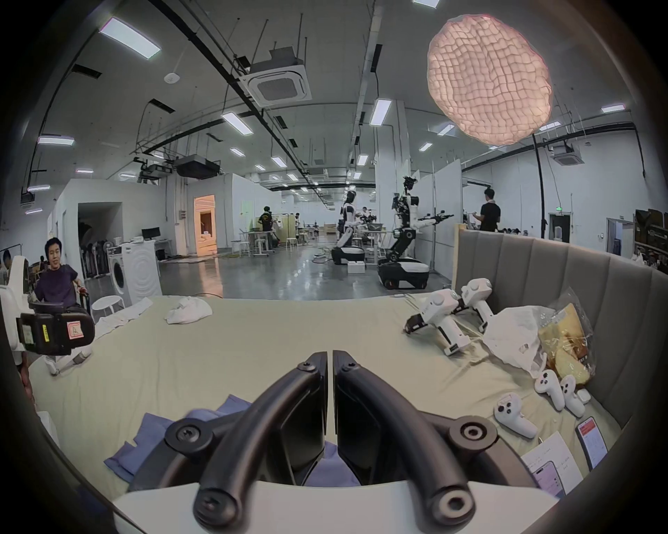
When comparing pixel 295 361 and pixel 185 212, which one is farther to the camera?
pixel 185 212

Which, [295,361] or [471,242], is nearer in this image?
[295,361]

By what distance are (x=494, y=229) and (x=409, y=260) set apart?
87.48 inches

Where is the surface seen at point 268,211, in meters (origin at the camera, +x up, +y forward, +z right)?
(1.945, 6.492, -2.299)

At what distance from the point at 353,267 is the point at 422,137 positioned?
19.154 feet

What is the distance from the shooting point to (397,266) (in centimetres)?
249.4

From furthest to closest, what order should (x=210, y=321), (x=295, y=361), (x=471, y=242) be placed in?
(x=471, y=242) > (x=210, y=321) > (x=295, y=361)

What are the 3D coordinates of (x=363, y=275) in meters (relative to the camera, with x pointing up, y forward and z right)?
(-0.134, 3.331, 0.494)

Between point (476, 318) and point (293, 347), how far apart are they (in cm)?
72.6

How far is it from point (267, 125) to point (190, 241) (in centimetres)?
508.0

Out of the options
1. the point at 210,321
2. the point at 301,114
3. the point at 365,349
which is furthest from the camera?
the point at 301,114

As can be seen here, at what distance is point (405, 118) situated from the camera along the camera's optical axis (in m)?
4.870

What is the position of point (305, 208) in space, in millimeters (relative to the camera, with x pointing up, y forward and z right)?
(2178, 7021, -1054)

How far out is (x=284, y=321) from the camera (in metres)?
0.778

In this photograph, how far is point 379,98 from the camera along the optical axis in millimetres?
2860

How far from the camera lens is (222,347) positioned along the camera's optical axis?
22.11 inches

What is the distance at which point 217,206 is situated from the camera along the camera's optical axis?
243.38 inches

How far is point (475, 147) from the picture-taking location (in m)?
5.504

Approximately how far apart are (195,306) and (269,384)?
632mm

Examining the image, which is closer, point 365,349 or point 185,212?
point 365,349

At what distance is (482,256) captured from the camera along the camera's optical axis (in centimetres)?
73.6

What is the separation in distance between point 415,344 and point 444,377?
175 mm

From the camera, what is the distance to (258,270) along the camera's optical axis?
400.9 centimetres
